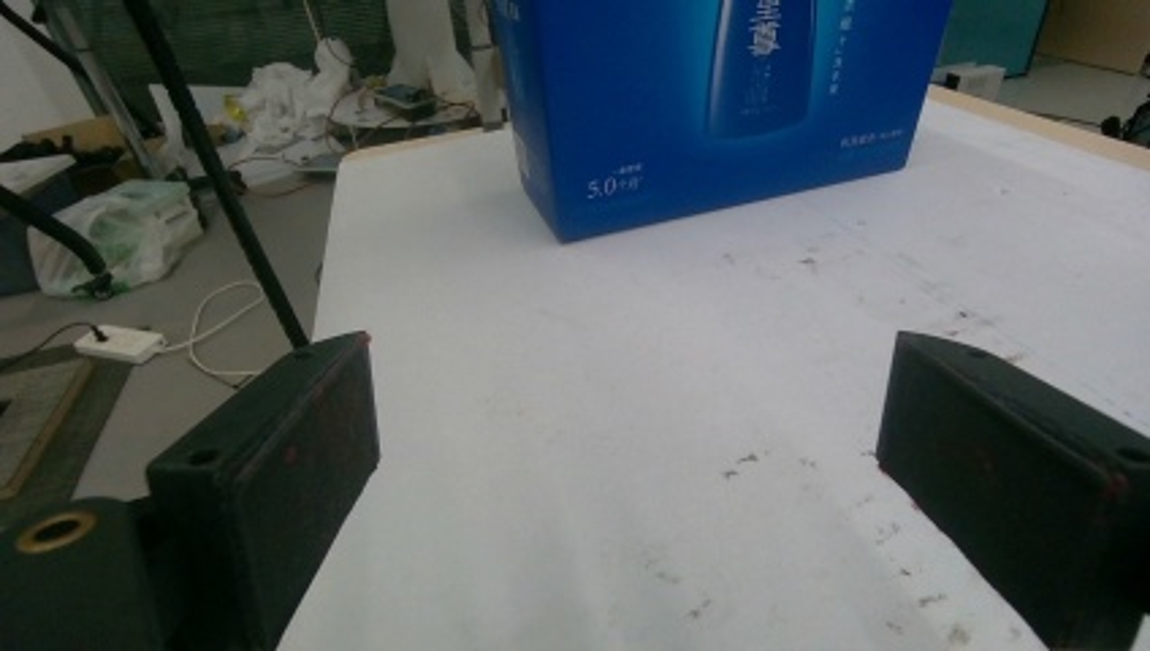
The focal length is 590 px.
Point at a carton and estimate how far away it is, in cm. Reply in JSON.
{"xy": [720, 109], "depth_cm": 37.0}
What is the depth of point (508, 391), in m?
0.284
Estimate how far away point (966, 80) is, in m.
2.433
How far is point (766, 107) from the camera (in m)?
0.378
